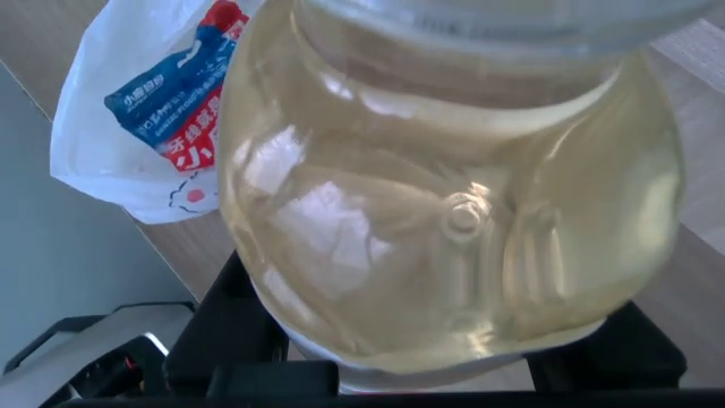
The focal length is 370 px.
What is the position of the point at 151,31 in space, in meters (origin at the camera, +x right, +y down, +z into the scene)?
(-0.182, -0.150, 0.318)

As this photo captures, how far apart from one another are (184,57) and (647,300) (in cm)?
53.2

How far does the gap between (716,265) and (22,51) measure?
0.86 metres

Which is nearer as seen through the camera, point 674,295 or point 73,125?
point 73,125

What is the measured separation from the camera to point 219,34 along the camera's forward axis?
1.027 ft

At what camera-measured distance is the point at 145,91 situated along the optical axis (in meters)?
0.28

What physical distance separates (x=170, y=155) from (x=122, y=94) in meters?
0.06

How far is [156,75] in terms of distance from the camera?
28.5cm

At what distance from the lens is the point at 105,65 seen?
30.9 centimetres

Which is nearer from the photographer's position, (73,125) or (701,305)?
(73,125)

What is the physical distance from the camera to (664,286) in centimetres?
42.5

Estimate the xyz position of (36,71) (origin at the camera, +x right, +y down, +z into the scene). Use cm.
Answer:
(-38.3, -15.6, 43.1)

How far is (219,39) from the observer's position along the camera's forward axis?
314mm

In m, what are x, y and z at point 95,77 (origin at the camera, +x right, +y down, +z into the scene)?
(-0.221, -0.105, 0.304)

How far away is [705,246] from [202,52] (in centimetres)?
56.8

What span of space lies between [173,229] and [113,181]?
9.3 centimetres

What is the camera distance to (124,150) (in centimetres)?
30.0

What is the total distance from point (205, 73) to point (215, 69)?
0.01 metres

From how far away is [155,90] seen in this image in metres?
0.29

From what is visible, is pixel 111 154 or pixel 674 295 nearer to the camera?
pixel 111 154

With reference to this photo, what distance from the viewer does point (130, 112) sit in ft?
0.92
